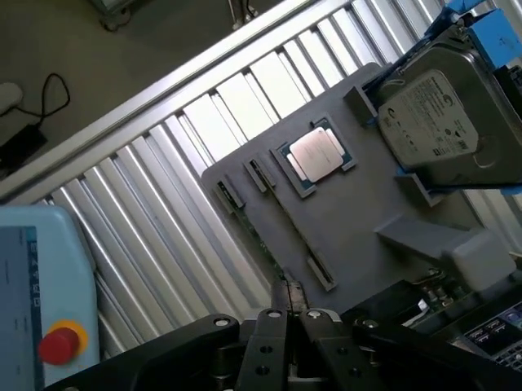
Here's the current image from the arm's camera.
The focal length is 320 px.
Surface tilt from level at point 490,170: 87°
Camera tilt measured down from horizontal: 89°
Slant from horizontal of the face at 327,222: 0°
